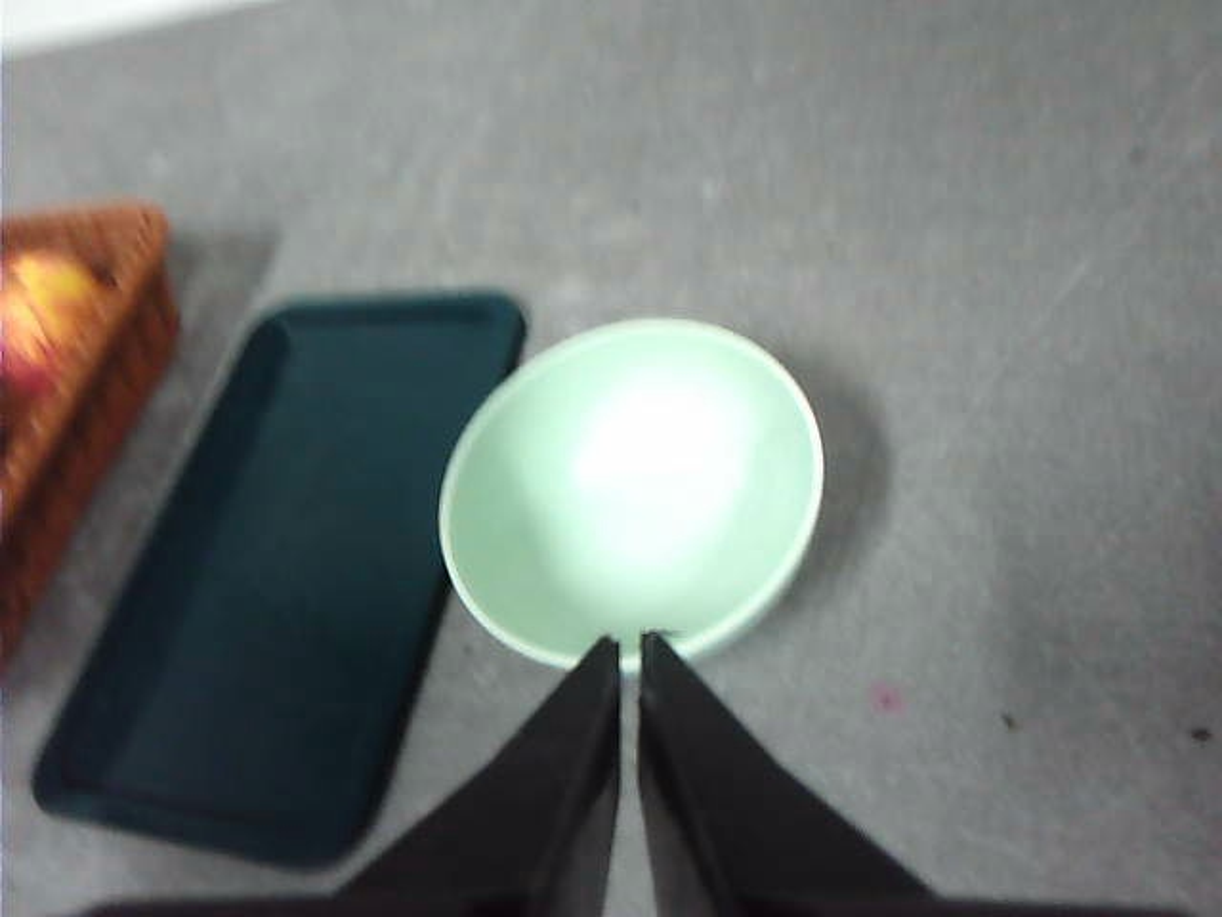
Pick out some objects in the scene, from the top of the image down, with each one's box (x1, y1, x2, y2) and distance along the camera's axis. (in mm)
1. brown wicker basket: [0, 203, 178, 667]; 408 mm
2. red yellow fruit: [0, 250, 101, 395]; 425 mm
3. dark green tray: [34, 294, 523, 865]; 357 mm
4. light green bowl: [439, 319, 823, 672]; 369 mm

